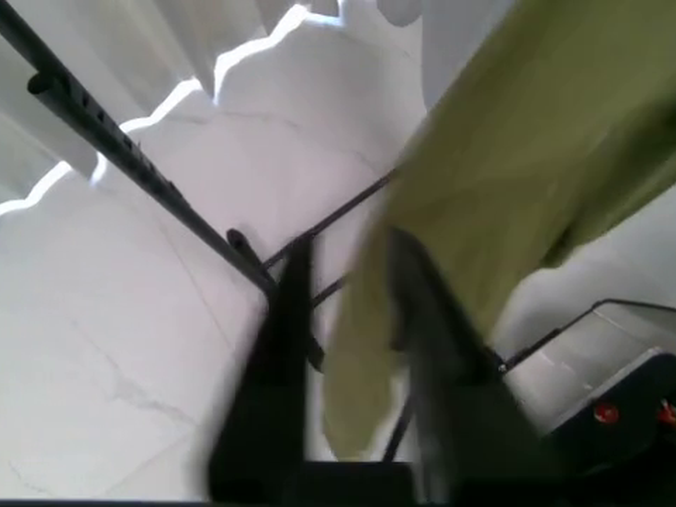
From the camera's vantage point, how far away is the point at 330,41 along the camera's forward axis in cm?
132.1

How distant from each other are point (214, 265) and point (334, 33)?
0.758 metres

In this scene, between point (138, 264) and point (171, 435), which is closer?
point (171, 435)

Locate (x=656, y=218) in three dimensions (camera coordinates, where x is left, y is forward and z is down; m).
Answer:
(-0.686, 1.020, -0.074)

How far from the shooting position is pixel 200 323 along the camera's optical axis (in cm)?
108.2

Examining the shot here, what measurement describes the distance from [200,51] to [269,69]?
199mm

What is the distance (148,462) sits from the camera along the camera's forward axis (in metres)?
0.983

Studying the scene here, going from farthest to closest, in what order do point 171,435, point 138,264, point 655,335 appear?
point 138,264 > point 171,435 > point 655,335

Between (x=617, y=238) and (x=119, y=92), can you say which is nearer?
(x=617, y=238)

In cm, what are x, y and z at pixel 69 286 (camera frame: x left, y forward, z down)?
(70.7, 116.2, 8.8)

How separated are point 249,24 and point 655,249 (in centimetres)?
115.1

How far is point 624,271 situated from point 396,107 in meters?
0.653

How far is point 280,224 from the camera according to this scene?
114.4 centimetres

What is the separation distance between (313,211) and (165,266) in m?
0.403

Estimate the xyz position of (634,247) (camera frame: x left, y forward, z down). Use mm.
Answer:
(-630, 1007, -13)

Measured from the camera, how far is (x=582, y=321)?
2.387 feet

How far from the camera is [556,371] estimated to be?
2.339ft

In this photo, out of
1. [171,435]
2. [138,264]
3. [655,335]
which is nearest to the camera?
[655,335]

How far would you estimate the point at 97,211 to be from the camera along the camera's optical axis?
1232mm

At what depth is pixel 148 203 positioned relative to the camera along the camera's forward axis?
3.991ft

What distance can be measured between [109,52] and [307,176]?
57.8 centimetres

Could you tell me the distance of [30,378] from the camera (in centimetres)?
109.0
